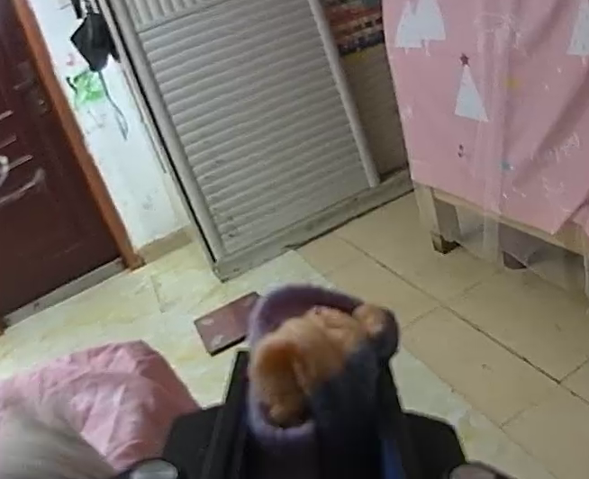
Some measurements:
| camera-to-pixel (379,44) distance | 2.2 m |
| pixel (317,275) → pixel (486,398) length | 0.9 m |
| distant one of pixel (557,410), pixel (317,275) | pixel (317,275) |
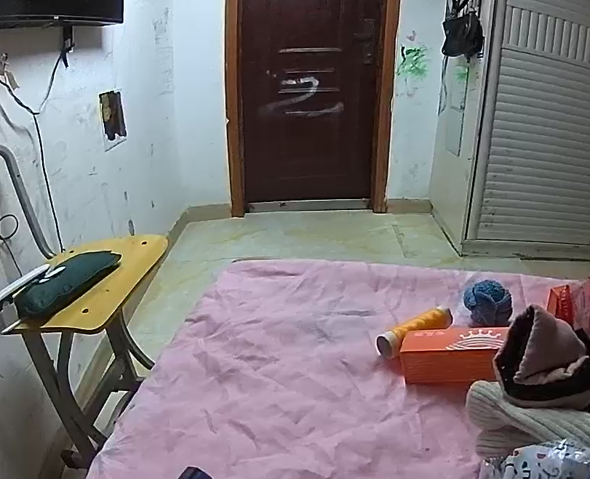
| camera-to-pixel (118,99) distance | 1.7 m |
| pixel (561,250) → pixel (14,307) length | 2.3 m |
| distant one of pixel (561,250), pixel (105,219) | pixel (561,250) |
